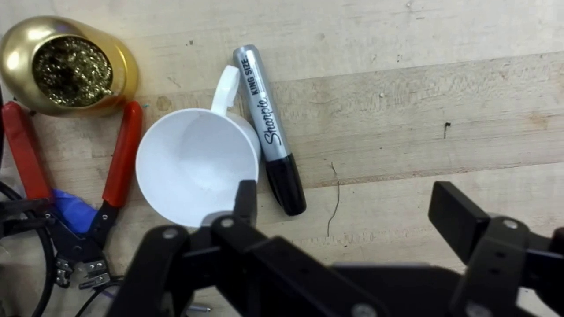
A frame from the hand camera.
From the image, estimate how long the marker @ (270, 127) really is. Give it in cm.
Approximately 13.8cm.
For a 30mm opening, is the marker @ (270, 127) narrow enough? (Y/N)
Y.
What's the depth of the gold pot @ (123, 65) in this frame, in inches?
Approximately 9.4in.
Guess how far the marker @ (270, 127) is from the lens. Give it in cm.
Approximately 24.9cm.
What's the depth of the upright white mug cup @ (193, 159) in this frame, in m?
Approximately 0.264m.
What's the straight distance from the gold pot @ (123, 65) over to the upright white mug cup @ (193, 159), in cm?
Approximately 8.6cm.
